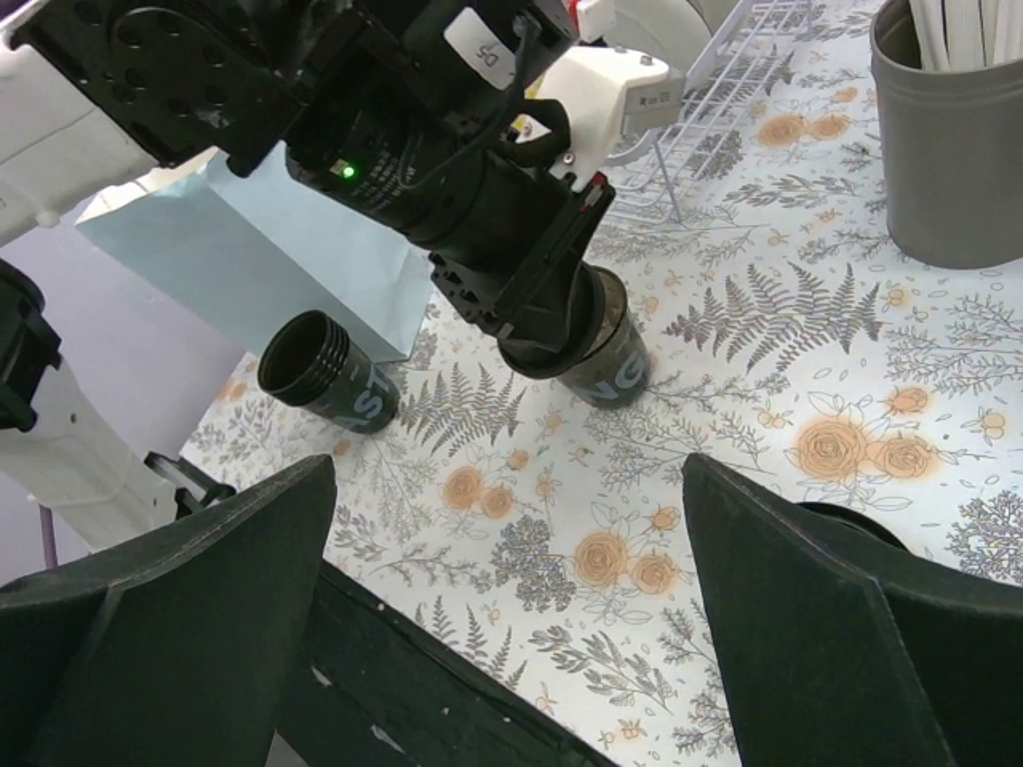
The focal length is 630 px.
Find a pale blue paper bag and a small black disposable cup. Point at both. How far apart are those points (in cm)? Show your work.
Pale blue paper bag: pixel (253, 251), depth ≈ 54.9 cm
Small black disposable cup: pixel (314, 368), depth ≈ 54.4 cm
Difference in the image plane ≈ 11.7 cm
Depth difference = 54.9 - 54.4 = 0.5 cm
Distance = √(difference in the image plane² + depth difference²) = √(11.7² + 0.5²) = 11.7 cm
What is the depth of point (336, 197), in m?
0.259
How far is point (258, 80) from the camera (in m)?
0.204
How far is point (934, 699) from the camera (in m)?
0.060
